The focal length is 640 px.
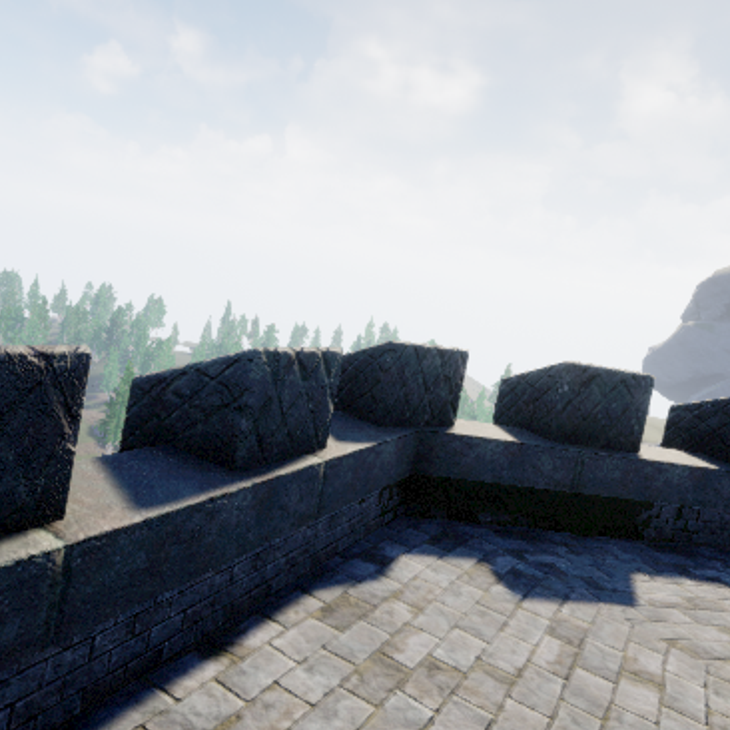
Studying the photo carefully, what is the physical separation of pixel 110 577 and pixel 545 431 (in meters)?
6.51

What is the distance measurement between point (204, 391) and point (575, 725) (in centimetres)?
330

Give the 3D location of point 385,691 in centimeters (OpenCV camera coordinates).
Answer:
(9, 212, 440)

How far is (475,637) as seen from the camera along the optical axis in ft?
17.7

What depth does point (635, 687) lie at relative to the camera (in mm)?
5248

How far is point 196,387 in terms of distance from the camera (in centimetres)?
479

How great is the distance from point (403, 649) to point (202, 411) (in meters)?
2.28

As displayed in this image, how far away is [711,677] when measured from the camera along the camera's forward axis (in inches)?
224

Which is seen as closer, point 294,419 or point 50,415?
point 50,415

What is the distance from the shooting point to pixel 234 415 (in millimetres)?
4638

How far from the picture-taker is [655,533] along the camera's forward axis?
9011mm

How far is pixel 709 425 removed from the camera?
10.2 metres

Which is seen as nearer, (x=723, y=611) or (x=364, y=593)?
(x=364, y=593)

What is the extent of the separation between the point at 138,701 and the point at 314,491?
213 cm

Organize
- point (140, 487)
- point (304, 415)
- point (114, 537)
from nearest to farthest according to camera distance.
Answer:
point (114, 537)
point (140, 487)
point (304, 415)

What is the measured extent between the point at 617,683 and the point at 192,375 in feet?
12.9

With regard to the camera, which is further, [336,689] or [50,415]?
[336,689]

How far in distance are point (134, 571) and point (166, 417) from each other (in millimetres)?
1594

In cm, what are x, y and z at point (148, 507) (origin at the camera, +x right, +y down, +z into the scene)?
(-128, 84, 367)

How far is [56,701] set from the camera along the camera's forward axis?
323 centimetres

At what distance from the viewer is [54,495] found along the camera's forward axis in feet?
10.4

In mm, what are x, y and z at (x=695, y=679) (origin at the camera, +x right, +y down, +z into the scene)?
(2509, 2432, 5596)

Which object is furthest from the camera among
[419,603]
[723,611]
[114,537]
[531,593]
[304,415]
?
[723,611]
